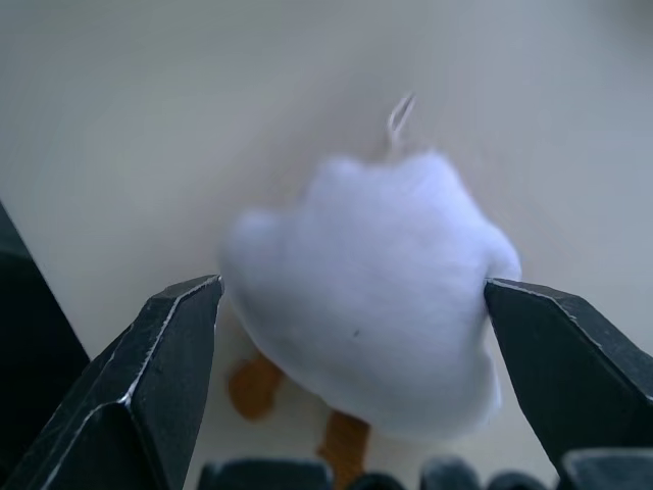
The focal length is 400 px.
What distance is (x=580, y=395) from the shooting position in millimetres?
68

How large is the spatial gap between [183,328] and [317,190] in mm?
45

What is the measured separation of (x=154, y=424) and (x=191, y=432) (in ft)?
0.050

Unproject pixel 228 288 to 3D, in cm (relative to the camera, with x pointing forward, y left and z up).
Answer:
(10.5, 2.4, -1.1)

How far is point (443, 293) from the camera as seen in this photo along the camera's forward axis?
91 mm

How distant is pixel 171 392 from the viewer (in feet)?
0.223

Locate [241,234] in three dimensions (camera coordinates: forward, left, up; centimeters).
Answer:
(10.2, 2.0, 0.3)

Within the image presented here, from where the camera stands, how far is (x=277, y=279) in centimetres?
9.5

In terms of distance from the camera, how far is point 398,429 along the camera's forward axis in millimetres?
100

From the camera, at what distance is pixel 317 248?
0.094m

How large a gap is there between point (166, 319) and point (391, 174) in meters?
0.061

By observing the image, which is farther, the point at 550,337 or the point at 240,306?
the point at 240,306

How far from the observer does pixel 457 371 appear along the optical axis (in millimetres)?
92

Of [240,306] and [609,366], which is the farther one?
[240,306]

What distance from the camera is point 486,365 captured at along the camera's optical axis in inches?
3.84

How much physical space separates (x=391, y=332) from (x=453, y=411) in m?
0.027

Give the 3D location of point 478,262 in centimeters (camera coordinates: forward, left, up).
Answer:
(9.6, -3.7, -0.4)

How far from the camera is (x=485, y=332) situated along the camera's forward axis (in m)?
0.097

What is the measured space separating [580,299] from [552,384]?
17 millimetres

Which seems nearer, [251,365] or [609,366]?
[609,366]
